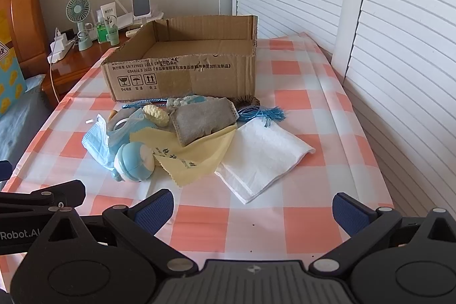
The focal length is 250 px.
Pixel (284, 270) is 15.7 cm above the table.
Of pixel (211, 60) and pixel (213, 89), pixel (213, 89) is lower.
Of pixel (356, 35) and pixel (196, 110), pixel (356, 35) is higher.
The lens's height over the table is 22.2 cm.
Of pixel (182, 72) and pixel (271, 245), pixel (271, 245) is lower.
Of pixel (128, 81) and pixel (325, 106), pixel (128, 81) is higher.
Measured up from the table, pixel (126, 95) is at 1.6 cm.
